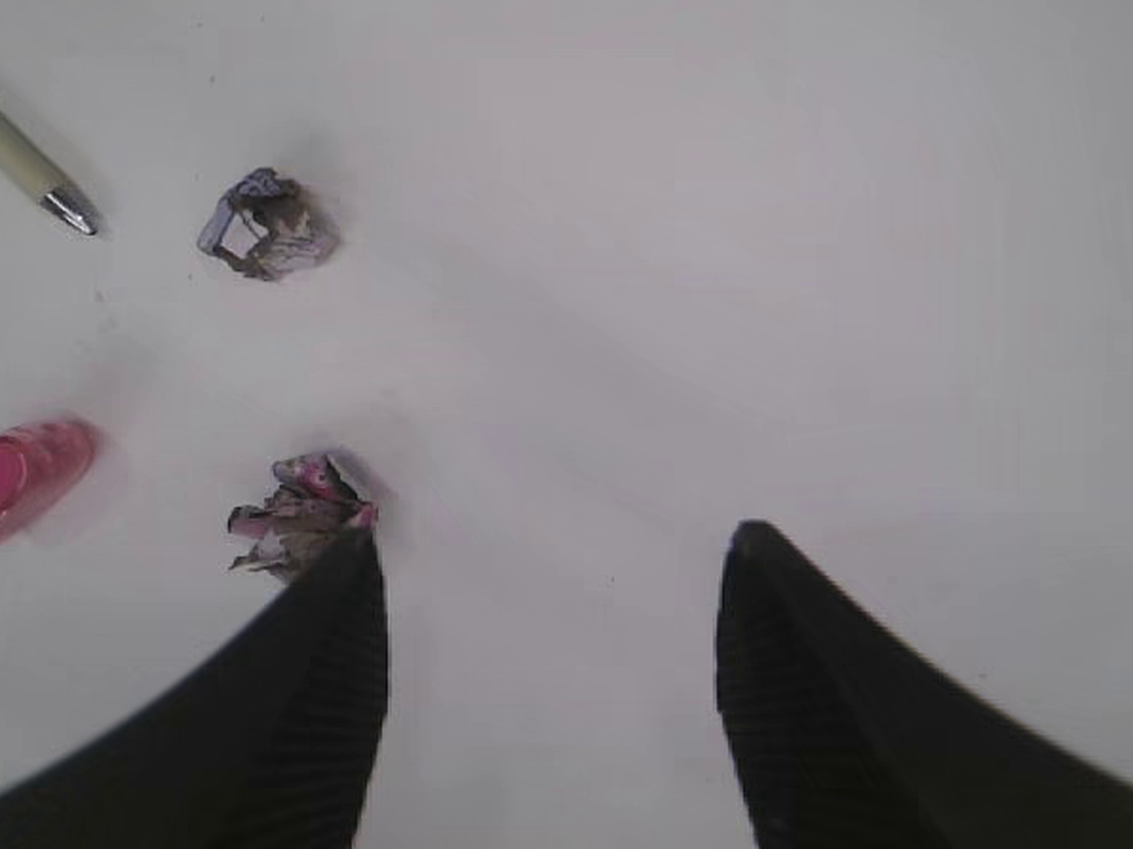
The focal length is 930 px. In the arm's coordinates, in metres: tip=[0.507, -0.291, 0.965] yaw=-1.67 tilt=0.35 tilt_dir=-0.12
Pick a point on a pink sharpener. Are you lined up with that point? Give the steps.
Pink sharpener: pixel (27, 468)
Spot straight below the gripper: (531, 391)
Offset right in the picture ≈ -0.140 m
Offset up in the picture ≈ -0.017 m
Picture right, in the arm's axes = (cos(yaw), sin(yaw)) = (cos(-1.67), sin(-1.67)) = (-0.099, -0.995)
Picture up, in the arm's axes = (-sin(yaw), cos(yaw)) = (0.995, -0.099)
Move = offset right × picture right + offset up × picture up = -0.140 × (-0.099, -0.995) + (-0.017) × (0.995, -0.099) = (-0.003, 0.141) m
New position = tip + move = (0.507, -0.291) + (-0.003, 0.141) = (0.504, -0.150) m
Distance to move = √((-0.003)² + 0.141²) = 0.141 m
Lined up (within 0.02 m)? 0.141 ≥ 0.02, so no
